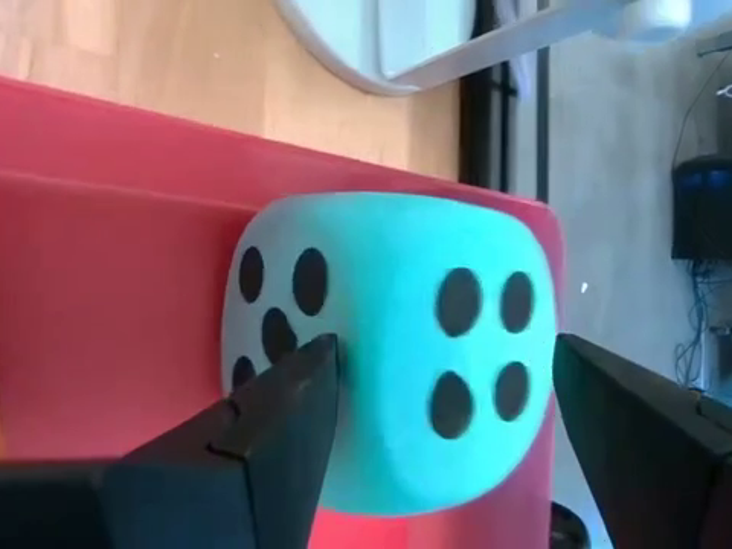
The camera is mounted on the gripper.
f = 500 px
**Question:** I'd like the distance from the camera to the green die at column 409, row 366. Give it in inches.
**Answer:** 4.4in

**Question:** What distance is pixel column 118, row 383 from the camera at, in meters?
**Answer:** 0.156m

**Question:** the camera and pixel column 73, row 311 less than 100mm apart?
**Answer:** nope

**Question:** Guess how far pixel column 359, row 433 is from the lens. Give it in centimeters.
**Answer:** 11.0cm

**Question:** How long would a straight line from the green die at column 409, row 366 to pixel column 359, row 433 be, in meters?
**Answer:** 0.018m

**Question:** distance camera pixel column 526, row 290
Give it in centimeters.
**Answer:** 13.4cm

